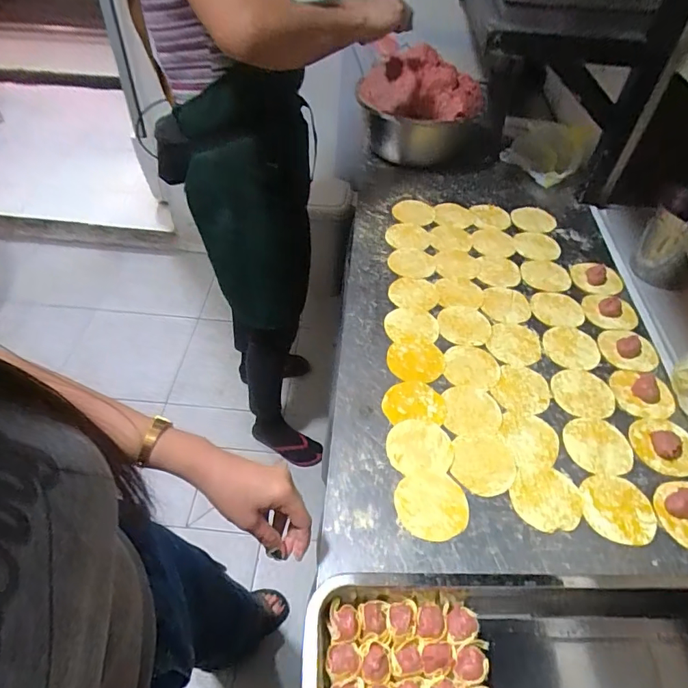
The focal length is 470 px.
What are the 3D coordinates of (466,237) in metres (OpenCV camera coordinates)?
(0.228, -0.199, 0.885)

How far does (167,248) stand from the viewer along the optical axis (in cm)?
206.2

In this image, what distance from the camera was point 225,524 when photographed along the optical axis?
1.265m

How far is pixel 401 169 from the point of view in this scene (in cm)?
103.5

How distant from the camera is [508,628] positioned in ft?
1.543

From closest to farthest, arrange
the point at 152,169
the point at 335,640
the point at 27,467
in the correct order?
the point at 27,467 < the point at 335,640 < the point at 152,169

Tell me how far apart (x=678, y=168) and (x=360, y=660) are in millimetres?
969

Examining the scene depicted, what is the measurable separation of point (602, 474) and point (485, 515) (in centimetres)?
16.5

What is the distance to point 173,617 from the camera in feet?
1.290

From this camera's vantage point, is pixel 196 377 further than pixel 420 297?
Yes

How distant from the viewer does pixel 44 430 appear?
225 millimetres

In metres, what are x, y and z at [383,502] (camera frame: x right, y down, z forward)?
(0.046, 0.185, 0.554)

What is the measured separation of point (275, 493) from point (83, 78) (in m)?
2.643

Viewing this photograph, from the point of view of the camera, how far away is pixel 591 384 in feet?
2.223

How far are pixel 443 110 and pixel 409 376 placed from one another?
1.966 ft

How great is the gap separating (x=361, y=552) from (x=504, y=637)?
6.28 inches

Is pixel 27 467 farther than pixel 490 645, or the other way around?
pixel 490 645

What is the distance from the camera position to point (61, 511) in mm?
211

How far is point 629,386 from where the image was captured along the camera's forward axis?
2.219 ft

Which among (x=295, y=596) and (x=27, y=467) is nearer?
(x=27, y=467)

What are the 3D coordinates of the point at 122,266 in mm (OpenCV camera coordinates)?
(-959, -336, 2051)

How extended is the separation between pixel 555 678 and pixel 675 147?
88.0 centimetres

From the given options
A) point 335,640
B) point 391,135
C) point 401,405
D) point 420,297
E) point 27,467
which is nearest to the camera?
point 27,467
